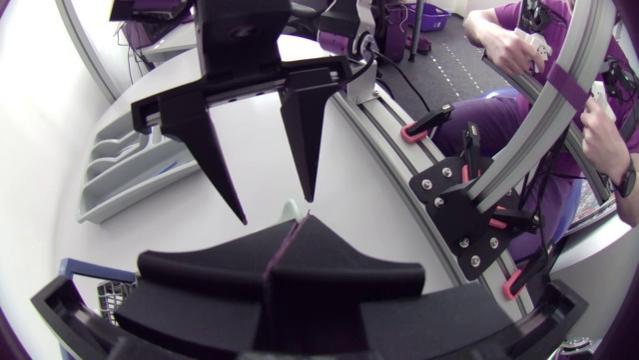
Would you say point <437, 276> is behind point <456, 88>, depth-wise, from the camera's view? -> Nope
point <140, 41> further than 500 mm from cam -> Yep
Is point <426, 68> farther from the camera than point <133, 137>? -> Yep
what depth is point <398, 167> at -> Approx. 292 mm
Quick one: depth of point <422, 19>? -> Approx. 1921 mm
